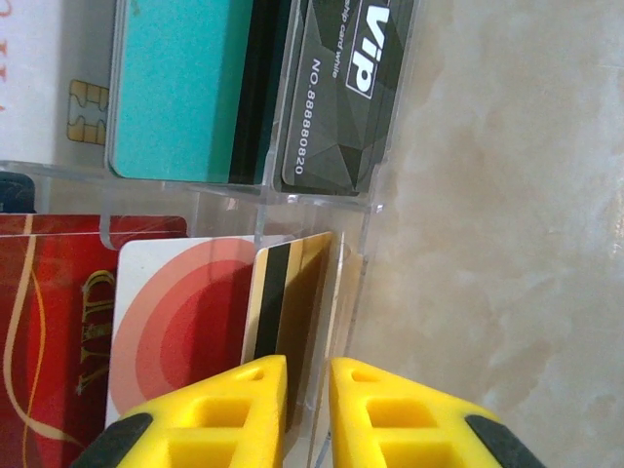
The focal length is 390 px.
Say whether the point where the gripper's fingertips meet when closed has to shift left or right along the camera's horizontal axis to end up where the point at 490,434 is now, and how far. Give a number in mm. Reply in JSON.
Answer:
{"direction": "right", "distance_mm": 28}

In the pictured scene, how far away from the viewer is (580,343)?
13.3cm

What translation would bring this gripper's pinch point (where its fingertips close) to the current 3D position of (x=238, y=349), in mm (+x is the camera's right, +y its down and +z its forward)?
(-19, -4, 8)

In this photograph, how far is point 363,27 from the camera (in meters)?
0.10

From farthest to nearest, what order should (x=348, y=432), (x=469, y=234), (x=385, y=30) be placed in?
1. (x=469, y=234)
2. (x=385, y=30)
3. (x=348, y=432)

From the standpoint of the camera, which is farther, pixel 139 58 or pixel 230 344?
pixel 230 344

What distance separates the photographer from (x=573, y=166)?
0.409 ft

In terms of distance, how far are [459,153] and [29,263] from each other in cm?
12.4

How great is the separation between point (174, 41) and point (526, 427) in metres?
0.17

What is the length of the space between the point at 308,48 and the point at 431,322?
0.333ft

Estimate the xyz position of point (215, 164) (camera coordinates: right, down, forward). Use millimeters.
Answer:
(-21, -17, 91)

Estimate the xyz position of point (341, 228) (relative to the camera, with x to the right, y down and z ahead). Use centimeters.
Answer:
(1.3, -0.3, 13.9)

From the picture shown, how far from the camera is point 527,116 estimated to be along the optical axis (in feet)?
0.41

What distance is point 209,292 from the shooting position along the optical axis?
0.306 ft

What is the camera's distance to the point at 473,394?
14.1 cm

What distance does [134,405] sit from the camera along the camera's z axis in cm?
8.3

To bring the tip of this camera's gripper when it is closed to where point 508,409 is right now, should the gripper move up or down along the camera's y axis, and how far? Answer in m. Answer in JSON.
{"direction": "down", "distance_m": 0.029}

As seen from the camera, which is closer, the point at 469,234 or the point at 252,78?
the point at 252,78

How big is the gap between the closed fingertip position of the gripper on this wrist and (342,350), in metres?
0.06

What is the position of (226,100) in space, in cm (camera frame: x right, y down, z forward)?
(-1.8, -3.2, 8.9)

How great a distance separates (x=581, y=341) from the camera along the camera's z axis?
0.435 feet

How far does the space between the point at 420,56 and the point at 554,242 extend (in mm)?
77

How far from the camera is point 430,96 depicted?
0.13m

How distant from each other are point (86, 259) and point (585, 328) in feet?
0.51

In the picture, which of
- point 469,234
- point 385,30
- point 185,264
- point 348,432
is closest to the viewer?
point 348,432

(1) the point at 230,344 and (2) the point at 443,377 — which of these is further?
(2) the point at 443,377

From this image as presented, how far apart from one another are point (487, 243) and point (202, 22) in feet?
0.36
